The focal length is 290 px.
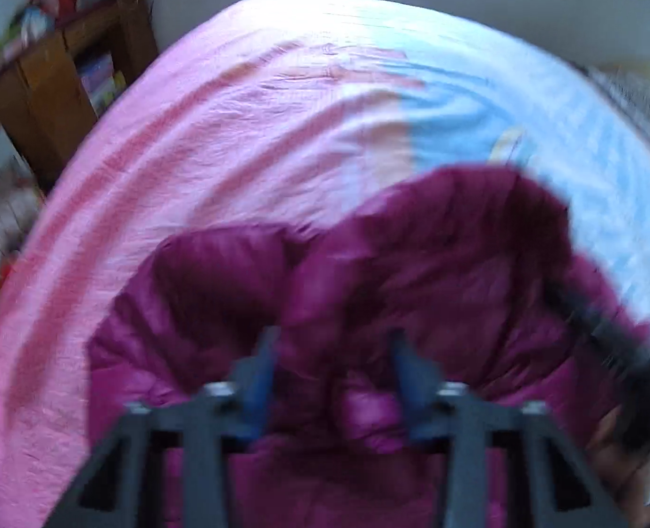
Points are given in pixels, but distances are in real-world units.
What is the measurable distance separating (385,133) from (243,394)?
0.255 m

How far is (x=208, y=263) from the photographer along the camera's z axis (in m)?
0.152

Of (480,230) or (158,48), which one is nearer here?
(480,230)

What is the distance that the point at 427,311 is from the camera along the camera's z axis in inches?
5.81

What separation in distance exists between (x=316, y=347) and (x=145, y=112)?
1.083ft

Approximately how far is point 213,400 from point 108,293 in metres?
0.144

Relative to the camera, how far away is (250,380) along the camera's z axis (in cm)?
8.1

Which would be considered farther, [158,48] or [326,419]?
[158,48]

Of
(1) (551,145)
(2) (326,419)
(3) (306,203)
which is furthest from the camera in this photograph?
(1) (551,145)

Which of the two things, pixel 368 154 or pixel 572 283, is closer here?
pixel 572 283

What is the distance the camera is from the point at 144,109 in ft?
0.852

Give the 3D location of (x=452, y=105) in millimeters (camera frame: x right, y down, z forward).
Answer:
(160, -200, 298)

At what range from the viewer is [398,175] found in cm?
22.8

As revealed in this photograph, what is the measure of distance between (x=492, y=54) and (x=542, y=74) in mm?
171

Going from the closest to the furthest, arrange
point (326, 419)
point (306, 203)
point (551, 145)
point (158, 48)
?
1. point (326, 419)
2. point (306, 203)
3. point (551, 145)
4. point (158, 48)

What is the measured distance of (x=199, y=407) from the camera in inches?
2.61

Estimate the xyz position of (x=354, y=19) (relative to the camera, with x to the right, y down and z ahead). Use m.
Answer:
(0.062, -0.549, 0.470)

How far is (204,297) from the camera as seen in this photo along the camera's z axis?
153mm

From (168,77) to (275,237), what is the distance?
355mm

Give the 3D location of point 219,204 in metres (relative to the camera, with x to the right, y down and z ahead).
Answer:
(-0.075, -0.042, 0.189)

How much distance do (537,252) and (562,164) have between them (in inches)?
10.27

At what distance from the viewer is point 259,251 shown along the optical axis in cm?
15.5

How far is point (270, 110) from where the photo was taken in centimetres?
25.7
